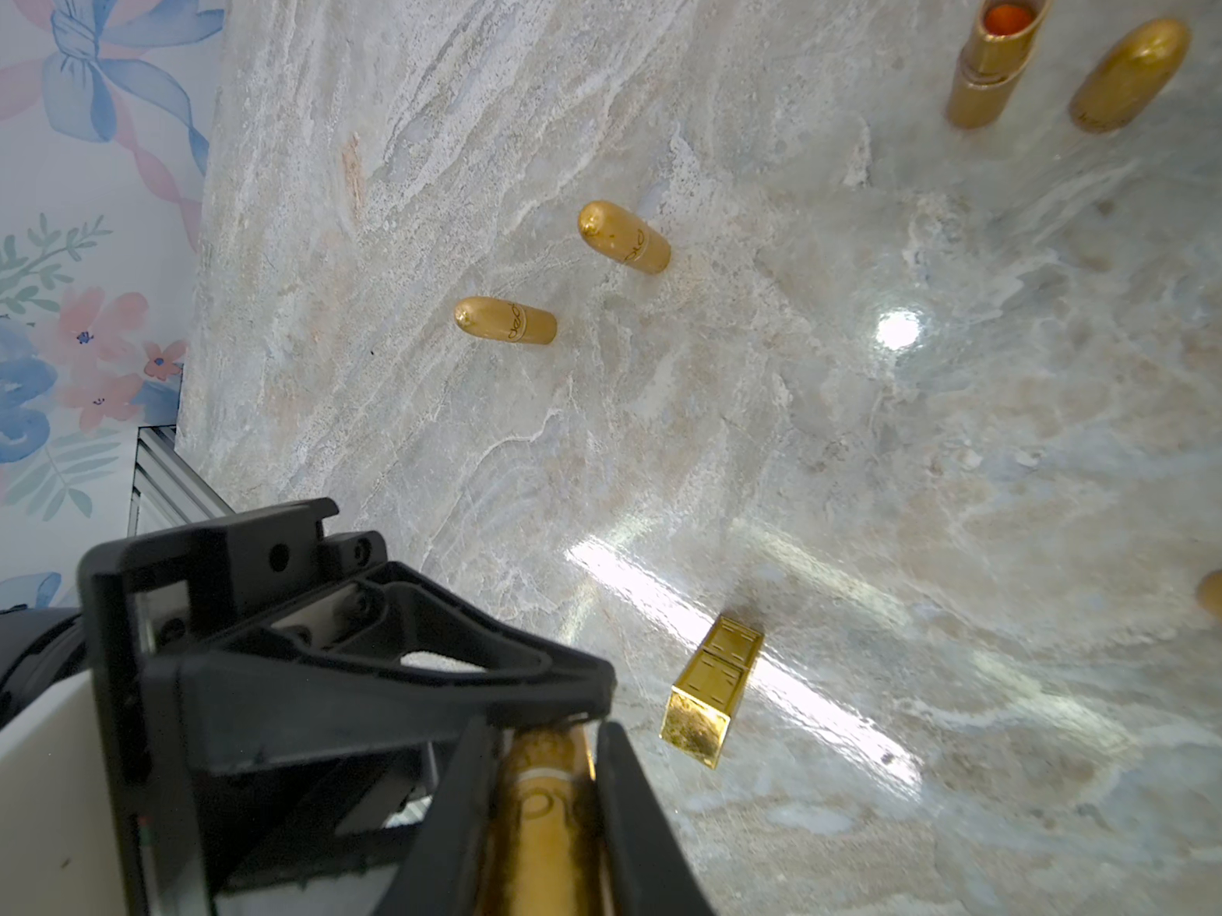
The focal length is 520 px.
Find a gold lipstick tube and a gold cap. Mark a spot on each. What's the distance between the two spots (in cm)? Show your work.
Gold lipstick tube: pixel (997, 54), depth ≈ 15.8 cm
Gold cap: pixel (1132, 73), depth ≈ 15.5 cm
Difference in the image plane ≈ 3.9 cm
Depth difference = 15.8 - 15.5 = 0.3 cm
Straight-line distance = sqrt(difference in the image plane^2 + depth difference^2) = sqrt(3.9^2 + 0.3^2) = 3.9 cm
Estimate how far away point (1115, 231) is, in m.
0.182
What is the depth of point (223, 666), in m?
0.099
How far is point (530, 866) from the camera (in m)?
0.069
